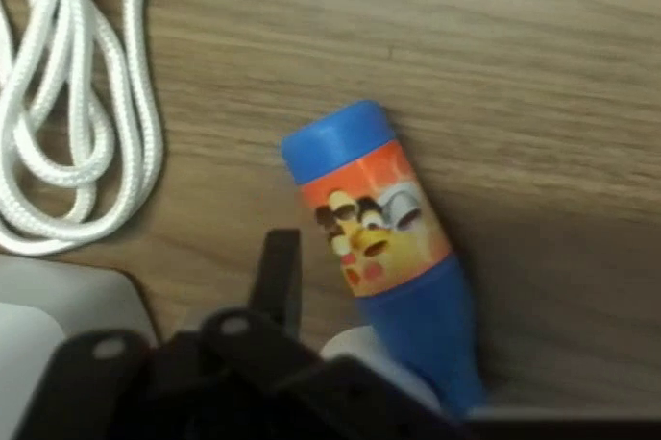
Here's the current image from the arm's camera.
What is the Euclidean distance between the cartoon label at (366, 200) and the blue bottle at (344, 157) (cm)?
1.4
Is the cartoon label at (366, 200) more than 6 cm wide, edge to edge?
No.
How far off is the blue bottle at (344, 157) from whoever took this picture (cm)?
20.2
